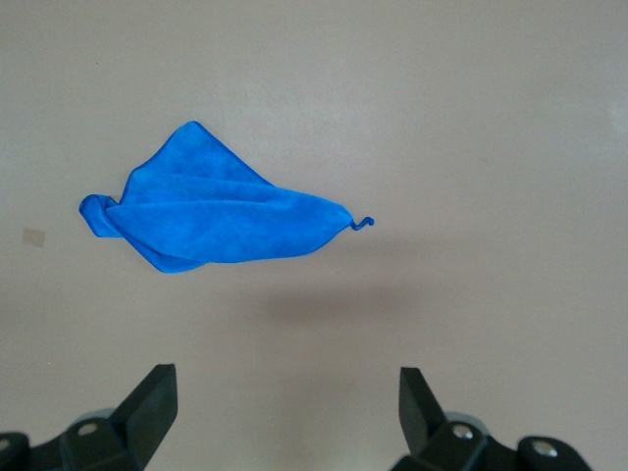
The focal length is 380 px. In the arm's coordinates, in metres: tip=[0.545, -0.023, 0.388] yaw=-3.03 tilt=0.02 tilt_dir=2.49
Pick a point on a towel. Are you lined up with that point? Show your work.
Towel: pixel (194, 208)
Spot straight below the gripper: (302, 243)
Offset right in the picture ≈ -0.150 m
Offset up in the picture ≈ 0.053 m
Picture right, in the arm's axes = (cos(yaw), sin(yaw)) = (cos(-3.03), sin(-3.03)) = (-0.994, -0.111)
Picture up, in the arm's axes = (-sin(yaw), cos(yaw)) = (0.111, -0.994)
Move = offset right × picture right + offset up × picture up = -0.150 × (-0.994, -0.111) + 0.053 × (0.111, -0.994) = (0.155, -0.036) m
Goal = tip + move = (0.545, -0.023) + (0.155, -0.036) = (0.700, -0.059) m
Distance to move = √(0.155² + (-0.036)²) = 0.159 m
Lined up (within 0.02 m)? 0.159 ≥ 0.02, so no
